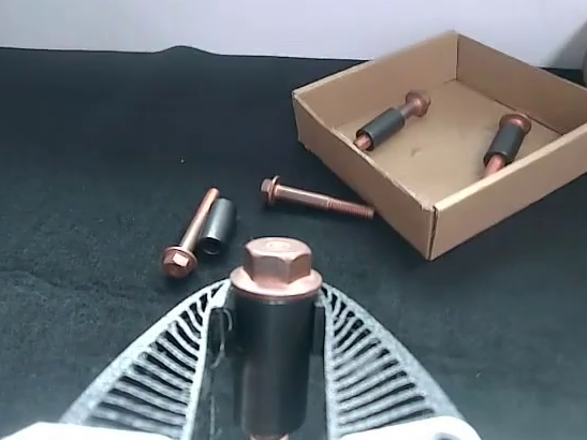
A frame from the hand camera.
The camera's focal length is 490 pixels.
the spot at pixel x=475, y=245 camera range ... 282 mm
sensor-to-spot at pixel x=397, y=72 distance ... 379 mm
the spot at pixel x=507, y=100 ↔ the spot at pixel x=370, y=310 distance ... 211 mm
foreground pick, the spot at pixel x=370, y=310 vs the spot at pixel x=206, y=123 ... the spot at pixel x=370, y=310
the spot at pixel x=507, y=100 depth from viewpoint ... 368 mm
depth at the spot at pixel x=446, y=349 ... 243 mm
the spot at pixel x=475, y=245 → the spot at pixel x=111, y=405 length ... 240 mm
